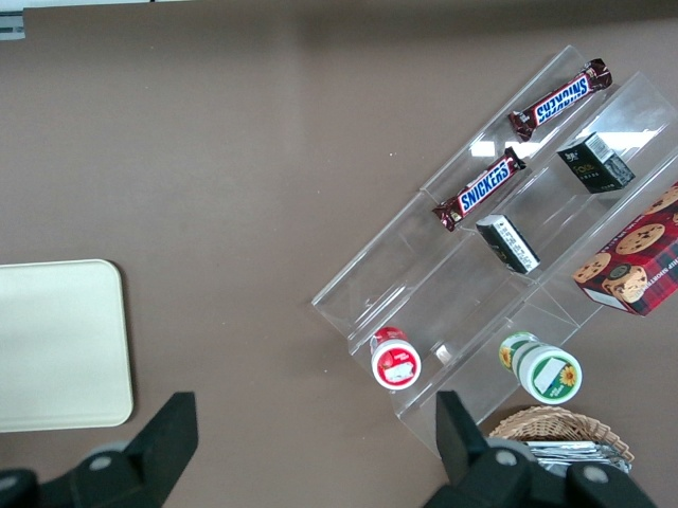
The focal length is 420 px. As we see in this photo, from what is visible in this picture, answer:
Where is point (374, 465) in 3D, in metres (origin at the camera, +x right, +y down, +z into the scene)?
(0.044, 0.330, 0.648)

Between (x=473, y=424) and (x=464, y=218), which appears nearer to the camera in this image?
(x=473, y=424)

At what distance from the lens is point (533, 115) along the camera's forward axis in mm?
537

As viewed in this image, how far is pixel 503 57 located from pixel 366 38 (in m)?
0.199

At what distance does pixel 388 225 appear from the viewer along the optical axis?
61.6cm

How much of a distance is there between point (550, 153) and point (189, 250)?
0.534 metres

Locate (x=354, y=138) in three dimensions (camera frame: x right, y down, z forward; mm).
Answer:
(13, -164, 610)

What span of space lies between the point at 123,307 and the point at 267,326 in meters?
0.211

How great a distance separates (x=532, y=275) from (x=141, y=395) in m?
0.575

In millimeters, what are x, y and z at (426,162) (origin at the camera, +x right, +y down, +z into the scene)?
(118, -130, 615)

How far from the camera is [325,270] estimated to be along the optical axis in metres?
0.623

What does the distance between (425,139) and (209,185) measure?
1.055 ft

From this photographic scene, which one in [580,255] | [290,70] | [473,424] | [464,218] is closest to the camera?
[473,424]

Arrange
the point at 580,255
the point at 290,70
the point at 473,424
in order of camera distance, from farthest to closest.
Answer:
the point at 290,70, the point at 580,255, the point at 473,424

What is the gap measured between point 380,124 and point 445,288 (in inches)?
10.16

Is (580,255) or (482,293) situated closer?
(580,255)

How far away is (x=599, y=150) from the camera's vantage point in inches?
18.37

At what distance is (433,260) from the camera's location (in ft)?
2.029

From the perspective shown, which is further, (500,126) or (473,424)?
(500,126)

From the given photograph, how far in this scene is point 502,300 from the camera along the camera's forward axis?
61.7cm

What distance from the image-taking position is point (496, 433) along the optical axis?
617 millimetres

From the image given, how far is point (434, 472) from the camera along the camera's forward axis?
0.654 metres

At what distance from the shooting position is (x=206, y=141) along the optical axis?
23.85 inches
